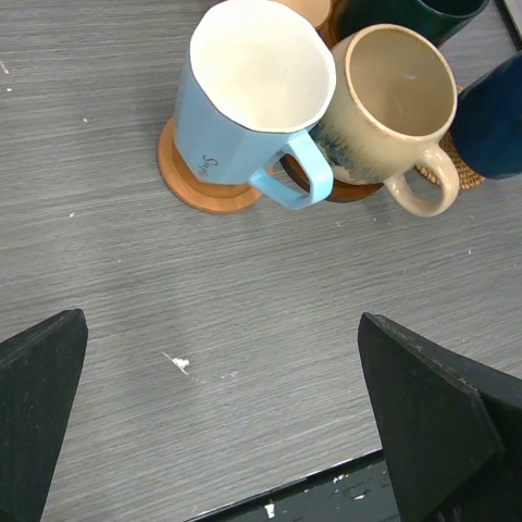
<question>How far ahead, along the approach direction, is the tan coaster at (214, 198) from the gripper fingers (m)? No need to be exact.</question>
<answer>approx. 0.18m</answer>
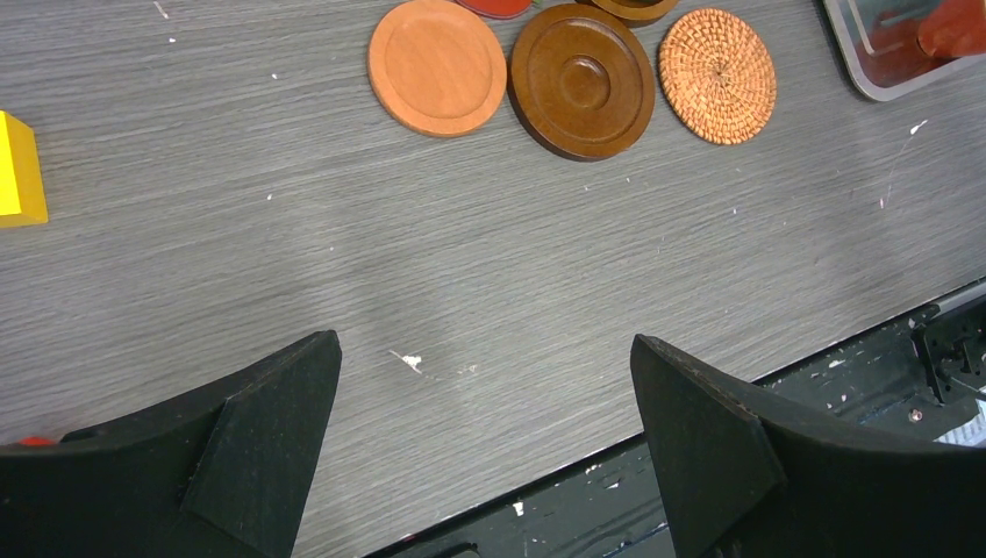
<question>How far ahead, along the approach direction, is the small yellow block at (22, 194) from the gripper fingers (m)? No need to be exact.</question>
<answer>approx. 0.10m</answer>
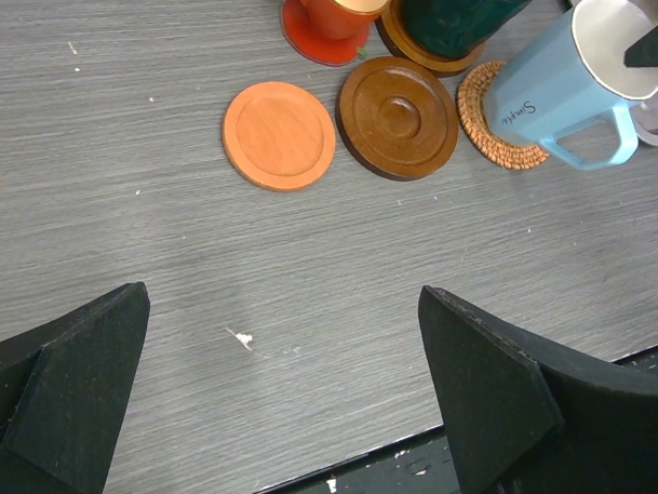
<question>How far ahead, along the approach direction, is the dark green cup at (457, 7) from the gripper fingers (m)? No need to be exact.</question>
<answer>approx. 0.28m</answer>
